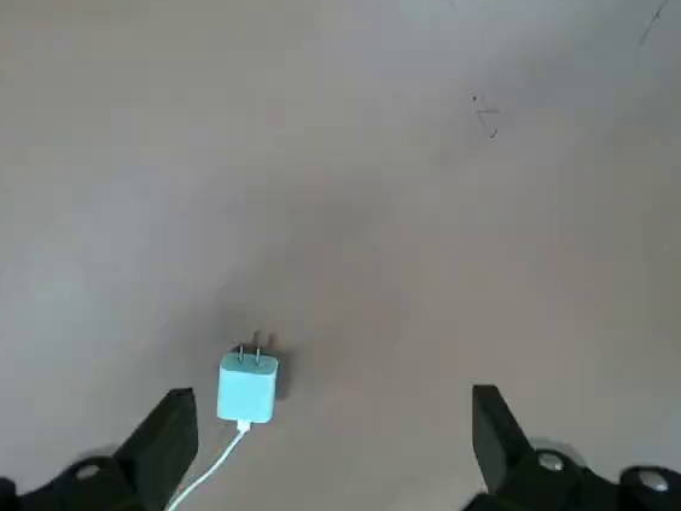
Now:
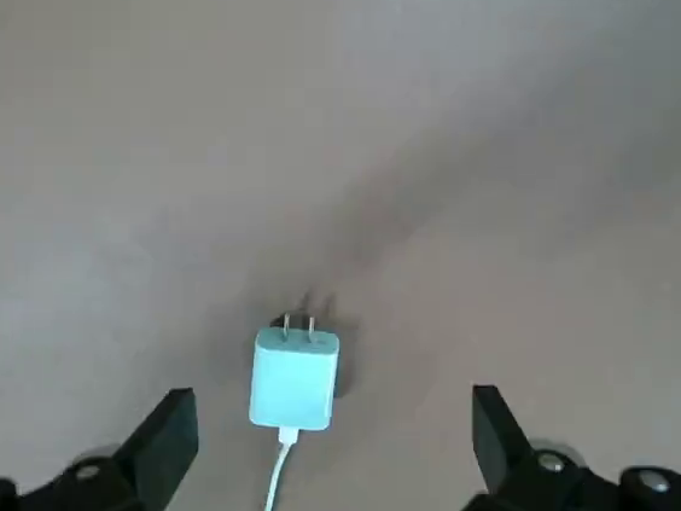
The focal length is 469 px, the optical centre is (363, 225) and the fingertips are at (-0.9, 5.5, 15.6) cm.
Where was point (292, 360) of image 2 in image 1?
[244, 378]
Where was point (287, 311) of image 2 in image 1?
[242, 343]
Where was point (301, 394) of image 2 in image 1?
[251, 400]
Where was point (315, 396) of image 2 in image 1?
[261, 402]
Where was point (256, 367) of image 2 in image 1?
[221, 382]
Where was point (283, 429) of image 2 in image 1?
[240, 421]
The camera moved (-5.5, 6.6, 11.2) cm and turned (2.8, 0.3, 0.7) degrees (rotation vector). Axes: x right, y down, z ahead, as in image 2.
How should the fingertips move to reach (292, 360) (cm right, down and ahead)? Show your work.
Same point in image 1: (244, 378)
Lens distortion: small
Corrected for the turn = (244, 378) rotated by (-2.8, -0.3, -0.7) degrees = (241, 406)
Parallax in x = 241 - 292 = -51 px
Pixels from centre = 241 - 363 = -122 px
Depth = (focal length × move right - pixels from centre × move ahead) / parallax = (469 × (-5.5) - (-122) × 11.2) / (-51) = (-2579.5 - (-1366.4)) / (-51) = -1213.1 / (-51) = 23.8 cm
Right of the camera = (x - centre x) × depth / focal length = (292 - 363) × 23.8 / 469 = -3.6 cm
Down from the camera = (y - centre y) × depth / focal length = (360 - 225) × 23.8 / 469 = 6.9 cm
Offset = (right, down, depth) - fingertips = (-3.6, 6.9, 23.8) - (-0.9, 5.5, 15.6) = (-2.7, 1.4, 8.2) cm
Would the fingertips close on that exact spot? no
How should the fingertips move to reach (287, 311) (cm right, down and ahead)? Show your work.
Same point in image 1: (242, 343)
Lens distortion: small
Corrected for the turn = (242, 343) rotated by (-2.8, -0.3, -0.7) degrees = (239, 369)
Parallax in y = 369 - 311 = 58 px
Pixels from centre = 369 - 225 = 144 px
Depth = (focal length × move down - pixels from centre × move ahead) / parallax = (469 × 6.6 - 144 × 11.2) / 58 = (3095.4 - 1612.8) / 58 = 1482.6 / 58 = 25.6 cm
Right of the camera = (x - centre x) × depth / focal length = (287 - 363) × 25.6 / 469 = -4.1 cm
Down from the camera = (y - centre y) × depth / focal length = (311 - 225) × 25.6 / 469 = 4.7 cm
Offset = (right, down, depth) - fingertips = (-4.1, 4.7, 25.6) - (-0.9, 5.5, 15.6) = (-3.2, -0.8, 10.0) cm
Would the fingertips close on that exact spot? no
